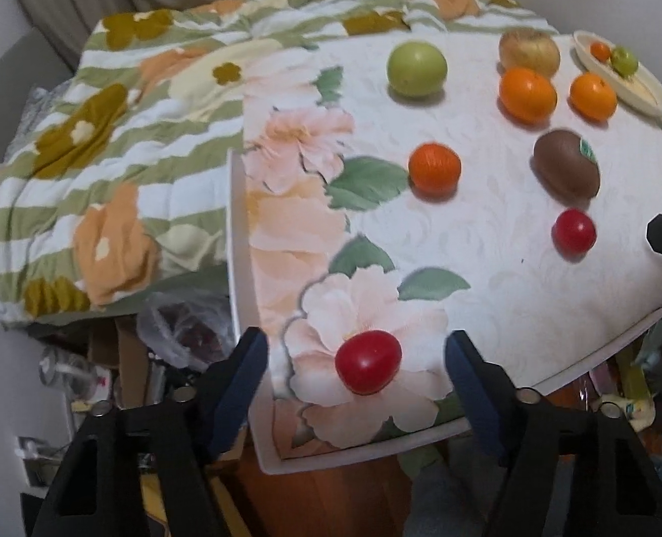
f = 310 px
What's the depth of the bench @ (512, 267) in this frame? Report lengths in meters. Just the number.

0.175

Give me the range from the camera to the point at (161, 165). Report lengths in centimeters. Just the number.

50.4

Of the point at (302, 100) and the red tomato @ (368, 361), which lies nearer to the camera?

red tomato @ (368, 361)

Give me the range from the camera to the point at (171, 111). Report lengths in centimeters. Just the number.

54.7

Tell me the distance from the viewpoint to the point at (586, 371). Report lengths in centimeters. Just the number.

12.4

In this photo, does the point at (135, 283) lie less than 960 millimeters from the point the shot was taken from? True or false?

true

